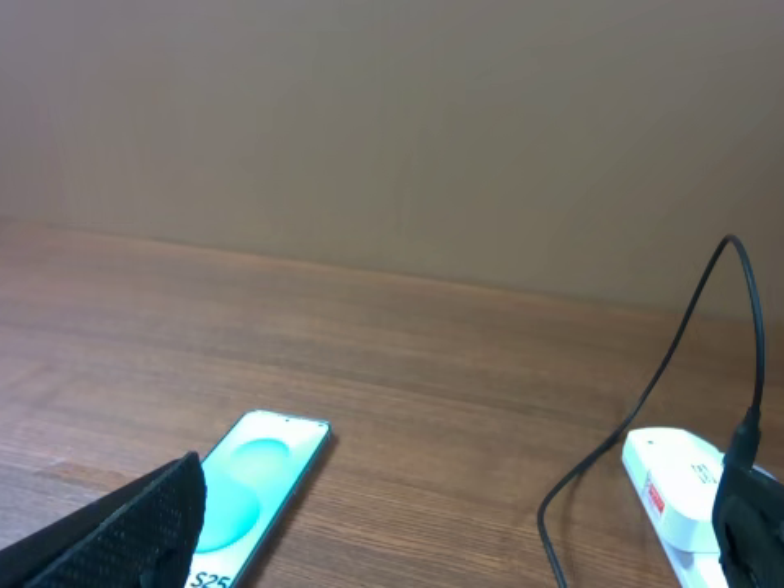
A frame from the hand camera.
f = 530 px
1. In gripper-forward terms, how far away is the phone from the tips?
18.9 cm ahead.
2. how far left-right is the phone relative to the hand
Should be 13.2 cm left.
